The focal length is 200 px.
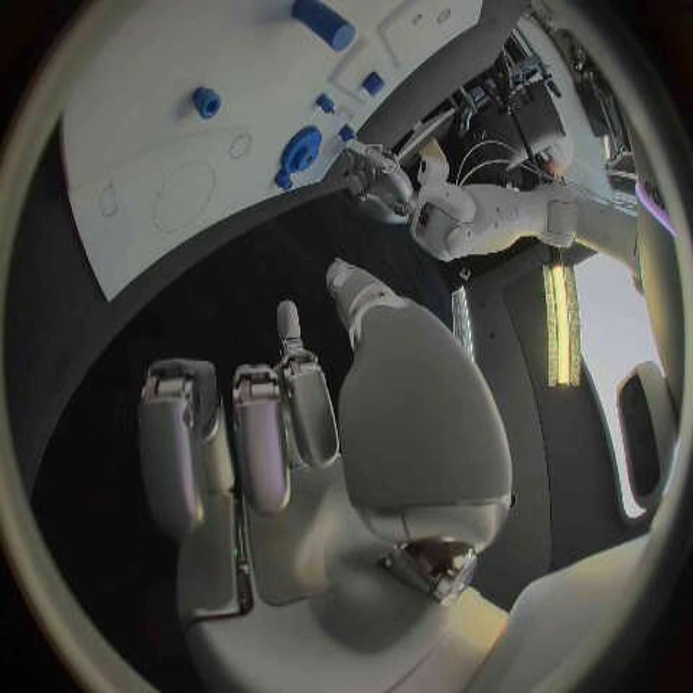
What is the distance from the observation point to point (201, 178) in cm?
11.9

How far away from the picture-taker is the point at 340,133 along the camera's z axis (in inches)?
9.34

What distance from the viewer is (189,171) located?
0.334 feet

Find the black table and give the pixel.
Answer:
(188, 303)

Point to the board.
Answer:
[160,101]

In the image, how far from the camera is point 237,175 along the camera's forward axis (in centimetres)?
15.8

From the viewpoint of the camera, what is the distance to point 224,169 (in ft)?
0.44

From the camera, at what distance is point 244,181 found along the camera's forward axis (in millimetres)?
176

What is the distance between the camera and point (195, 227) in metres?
0.16

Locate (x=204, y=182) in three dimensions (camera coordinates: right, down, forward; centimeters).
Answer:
(-12.4, -11.8, 12.6)

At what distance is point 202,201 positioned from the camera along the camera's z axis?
14.3 centimetres
